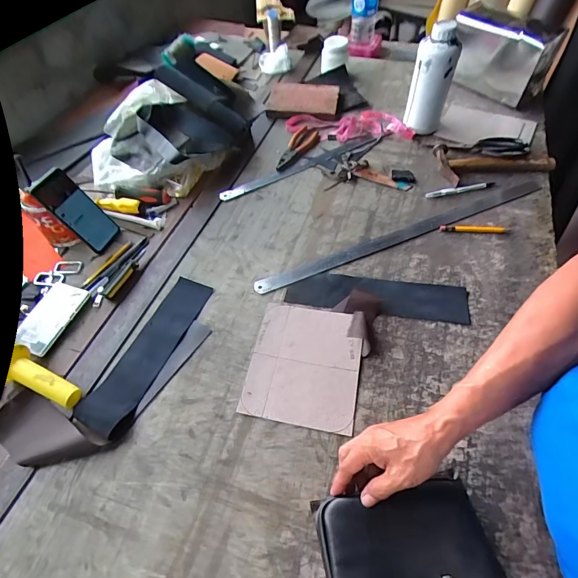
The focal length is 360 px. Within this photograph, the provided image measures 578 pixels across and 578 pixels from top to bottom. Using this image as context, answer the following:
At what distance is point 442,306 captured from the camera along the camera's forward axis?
607mm

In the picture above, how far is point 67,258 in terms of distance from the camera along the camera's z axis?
2.341 feet

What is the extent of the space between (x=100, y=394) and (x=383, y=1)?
2.246m

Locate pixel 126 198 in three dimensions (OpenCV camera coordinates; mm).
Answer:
(-340, -190, 760)

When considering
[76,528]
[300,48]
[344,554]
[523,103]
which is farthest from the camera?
[300,48]

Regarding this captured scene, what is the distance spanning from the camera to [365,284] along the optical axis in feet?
2.070

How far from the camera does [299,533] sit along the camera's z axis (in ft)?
1.417

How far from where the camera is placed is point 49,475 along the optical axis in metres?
0.488

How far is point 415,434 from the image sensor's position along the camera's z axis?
1.263 feet

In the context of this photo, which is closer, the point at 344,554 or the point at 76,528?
the point at 344,554

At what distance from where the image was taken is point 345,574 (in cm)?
38.3

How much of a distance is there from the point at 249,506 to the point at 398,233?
538 mm

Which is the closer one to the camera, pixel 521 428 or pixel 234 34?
pixel 521 428

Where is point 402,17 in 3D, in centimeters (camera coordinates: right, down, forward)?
(60.4, -144.5, 193.3)

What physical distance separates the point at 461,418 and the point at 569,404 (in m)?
0.094

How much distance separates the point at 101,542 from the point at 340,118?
0.987 metres

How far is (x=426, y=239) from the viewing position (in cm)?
70.7

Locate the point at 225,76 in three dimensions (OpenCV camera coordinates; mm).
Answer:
(-192, -640, 1091)

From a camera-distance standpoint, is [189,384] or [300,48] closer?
[189,384]

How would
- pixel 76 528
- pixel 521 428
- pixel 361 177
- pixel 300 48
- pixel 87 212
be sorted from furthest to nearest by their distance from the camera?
pixel 300 48
pixel 361 177
pixel 87 212
pixel 521 428
pixel 76 528

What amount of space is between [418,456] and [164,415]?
1.146 feet

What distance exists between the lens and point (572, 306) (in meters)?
0.347

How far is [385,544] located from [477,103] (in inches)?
42.36
